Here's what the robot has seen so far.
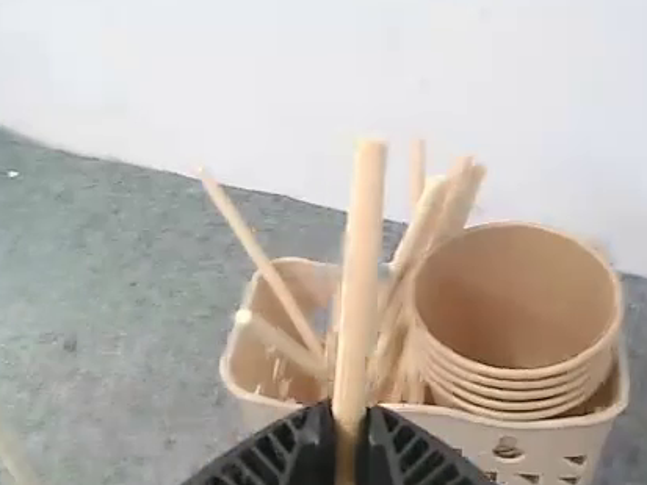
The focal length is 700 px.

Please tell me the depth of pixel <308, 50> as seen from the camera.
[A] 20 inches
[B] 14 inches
[A]
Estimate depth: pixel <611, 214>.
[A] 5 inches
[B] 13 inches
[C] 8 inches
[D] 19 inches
[D]
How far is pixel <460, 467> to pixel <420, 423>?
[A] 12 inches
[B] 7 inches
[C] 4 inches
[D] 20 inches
[B]
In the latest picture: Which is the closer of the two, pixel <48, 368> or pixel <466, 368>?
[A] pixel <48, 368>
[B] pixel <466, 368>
[B]
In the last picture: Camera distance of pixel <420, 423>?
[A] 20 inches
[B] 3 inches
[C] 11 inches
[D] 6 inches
[C]
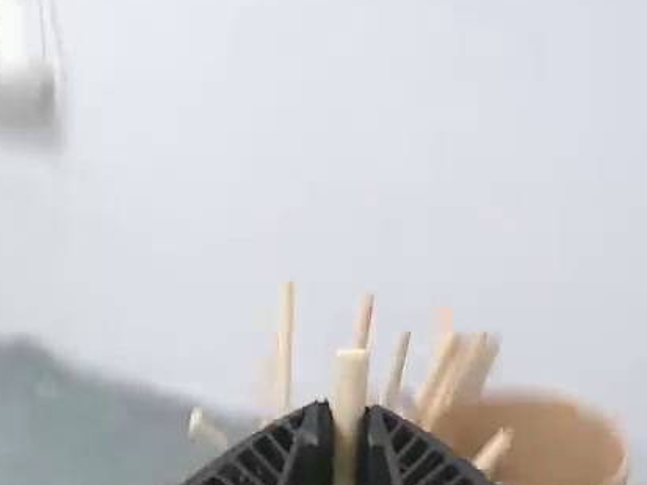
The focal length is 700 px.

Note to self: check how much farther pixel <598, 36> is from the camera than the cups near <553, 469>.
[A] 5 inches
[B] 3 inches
[A]
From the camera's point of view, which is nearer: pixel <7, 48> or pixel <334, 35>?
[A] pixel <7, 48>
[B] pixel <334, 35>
[B]
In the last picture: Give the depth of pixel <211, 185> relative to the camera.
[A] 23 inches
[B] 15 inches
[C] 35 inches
[A]
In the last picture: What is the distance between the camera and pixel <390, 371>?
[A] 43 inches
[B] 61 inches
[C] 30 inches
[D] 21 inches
[D]
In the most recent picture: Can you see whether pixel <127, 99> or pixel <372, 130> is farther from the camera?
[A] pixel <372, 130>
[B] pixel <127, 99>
[B]
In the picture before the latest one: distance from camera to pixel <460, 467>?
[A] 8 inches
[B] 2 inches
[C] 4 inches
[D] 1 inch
[C]
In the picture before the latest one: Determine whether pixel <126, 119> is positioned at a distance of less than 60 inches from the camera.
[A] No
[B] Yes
[B]
